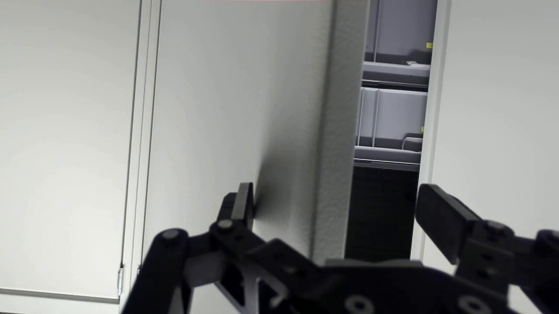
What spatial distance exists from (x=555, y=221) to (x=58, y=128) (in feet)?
3.80

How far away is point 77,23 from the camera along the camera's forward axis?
661 mm

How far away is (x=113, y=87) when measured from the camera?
663 mm

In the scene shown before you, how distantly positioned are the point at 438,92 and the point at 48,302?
1.01 m

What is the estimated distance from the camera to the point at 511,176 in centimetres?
68.9

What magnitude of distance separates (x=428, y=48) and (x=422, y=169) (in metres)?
0.28

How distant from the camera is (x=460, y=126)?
679mm

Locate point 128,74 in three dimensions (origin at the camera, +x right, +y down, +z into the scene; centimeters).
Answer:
(-32.5, -18.1, 66.1)

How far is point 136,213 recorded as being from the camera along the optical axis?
665 millimetres

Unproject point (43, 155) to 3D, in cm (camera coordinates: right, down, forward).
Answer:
(-52.1, -0.2, 67.4)

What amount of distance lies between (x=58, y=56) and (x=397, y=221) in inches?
34.62

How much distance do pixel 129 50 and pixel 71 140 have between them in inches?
9.48

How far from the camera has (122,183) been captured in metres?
0.67

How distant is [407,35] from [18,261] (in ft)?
3.41

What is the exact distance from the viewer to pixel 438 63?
68.3 cm

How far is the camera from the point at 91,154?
671mm

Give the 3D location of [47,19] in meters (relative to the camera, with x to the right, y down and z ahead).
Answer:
(-0.503, -0.303, 0.662)

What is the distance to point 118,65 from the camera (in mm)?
661
